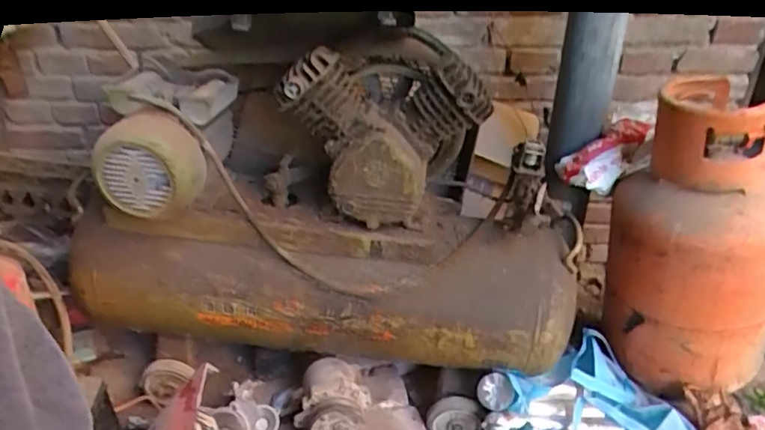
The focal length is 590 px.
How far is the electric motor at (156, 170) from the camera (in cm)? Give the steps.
Opposite edges: (90, 165), (206, 165)
Physical size ~ 18.3 cm
Size in the image = 206 - 90 = 116 px
Depth = focal length * physical size / size in the image = 590 * 18.3 / 116 = 93.1 cm
